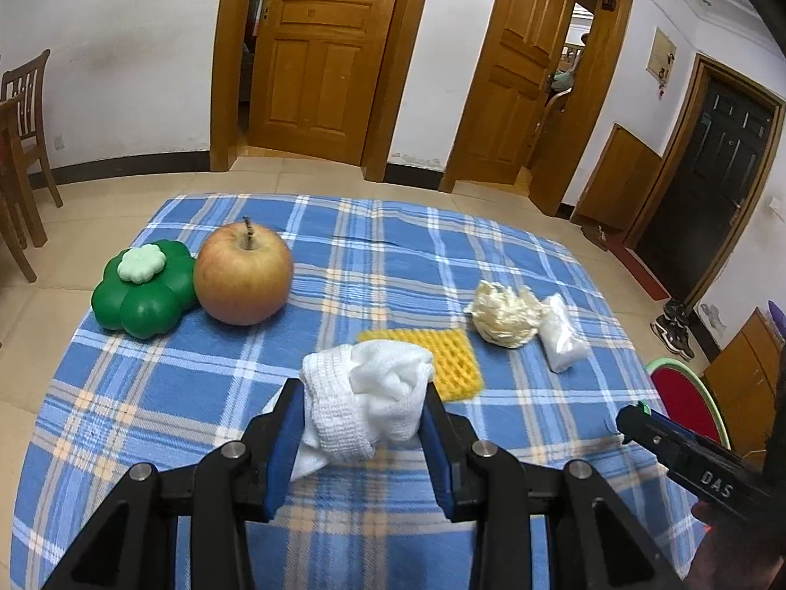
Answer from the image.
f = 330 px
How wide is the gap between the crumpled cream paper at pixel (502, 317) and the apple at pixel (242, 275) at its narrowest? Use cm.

12.8 cm.

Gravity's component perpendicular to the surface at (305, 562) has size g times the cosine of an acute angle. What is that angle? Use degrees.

0°.

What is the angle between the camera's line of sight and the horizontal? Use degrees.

41°.

